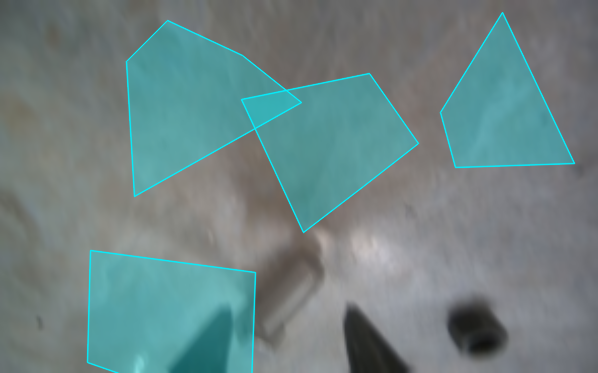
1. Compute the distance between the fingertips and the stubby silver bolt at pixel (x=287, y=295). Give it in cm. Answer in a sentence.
It measures 1.1 centimetres.
